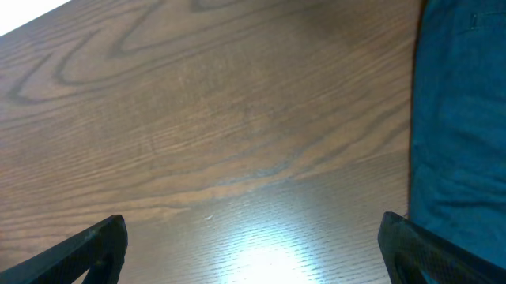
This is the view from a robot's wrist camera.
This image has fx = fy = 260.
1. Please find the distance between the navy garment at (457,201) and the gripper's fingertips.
Estimated at 0.273 meters.
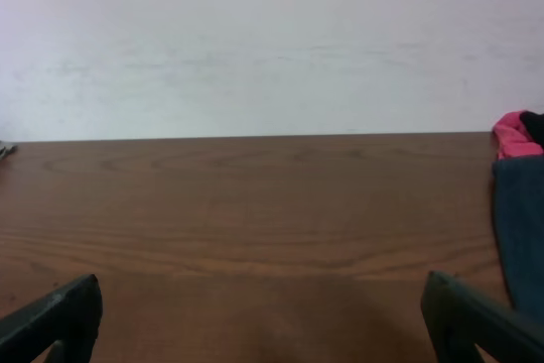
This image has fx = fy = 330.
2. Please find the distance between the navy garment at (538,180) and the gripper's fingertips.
Estimated at 0.430 meters.
